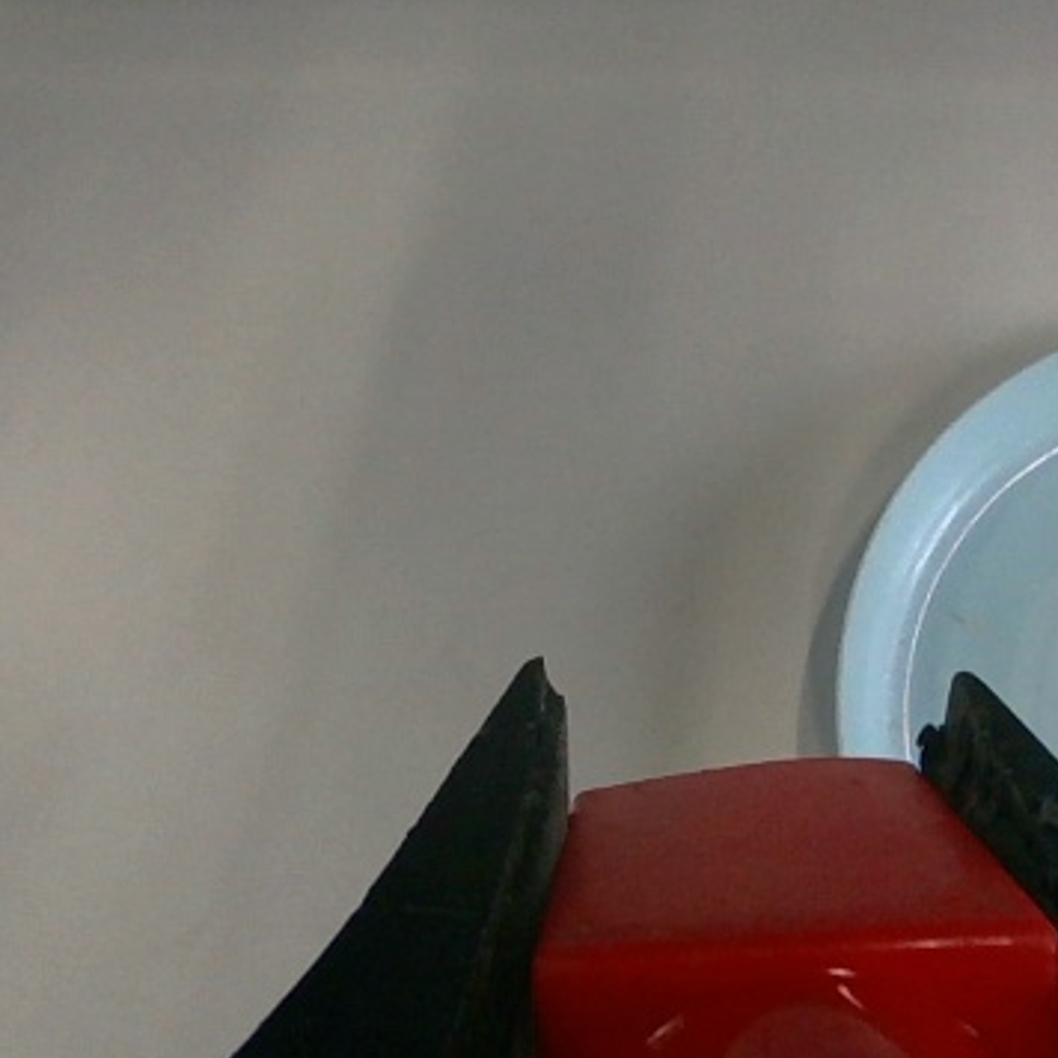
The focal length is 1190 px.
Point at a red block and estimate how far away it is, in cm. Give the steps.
Location: (780, 943)
Endpoints: (542, 940), (1056, 940)
Apparent span = 1056 - 542 = 514 px
Physical span ≈ 3.1 cm
Depth = focal length × physical span / apparent span = 1190 × 3.1 / 514 = 7.2 cm
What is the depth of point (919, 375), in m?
0.29
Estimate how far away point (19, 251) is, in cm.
37.2
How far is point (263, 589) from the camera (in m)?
0.30
